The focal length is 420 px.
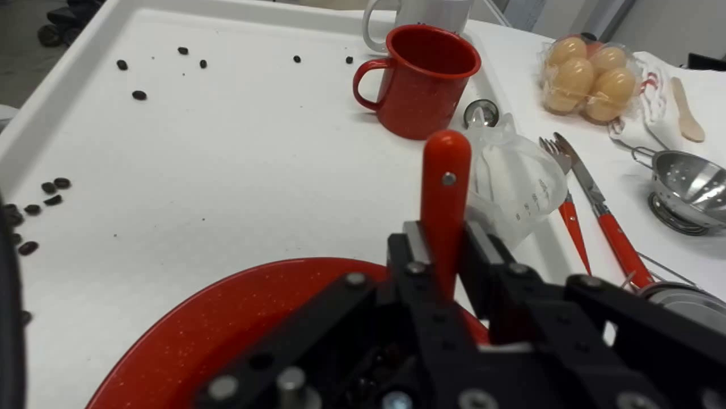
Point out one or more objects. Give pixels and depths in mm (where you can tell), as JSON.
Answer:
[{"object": "knife", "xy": [619, 238], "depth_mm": 365}, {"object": "red mug", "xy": [423, 85], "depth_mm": 367}, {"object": "clear measuring cup", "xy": [510, 176]}, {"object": "spoon", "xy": [446, 176], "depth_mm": 151}]

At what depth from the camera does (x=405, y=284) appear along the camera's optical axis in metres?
0.12

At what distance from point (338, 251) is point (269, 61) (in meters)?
0.26

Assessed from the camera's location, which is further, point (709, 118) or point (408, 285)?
point (709, 118)

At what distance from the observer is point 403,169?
38.6cm

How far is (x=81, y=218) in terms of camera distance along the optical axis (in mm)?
303

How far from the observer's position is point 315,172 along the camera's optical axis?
36.7cm

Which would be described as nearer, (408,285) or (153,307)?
(408,285)

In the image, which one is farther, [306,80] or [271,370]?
[306,80]

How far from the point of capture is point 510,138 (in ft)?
1.01

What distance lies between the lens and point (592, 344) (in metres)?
0.09

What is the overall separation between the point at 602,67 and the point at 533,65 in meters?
0.11

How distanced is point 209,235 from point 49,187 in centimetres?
12.4

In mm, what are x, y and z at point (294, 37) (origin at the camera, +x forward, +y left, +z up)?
(504, 83, 202)

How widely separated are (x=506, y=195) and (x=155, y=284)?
242mm

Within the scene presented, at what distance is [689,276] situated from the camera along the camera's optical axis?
0.36 m

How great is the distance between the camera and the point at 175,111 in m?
0.39

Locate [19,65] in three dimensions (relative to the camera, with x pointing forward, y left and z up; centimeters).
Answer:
(150.5, 123.9, 50.1)
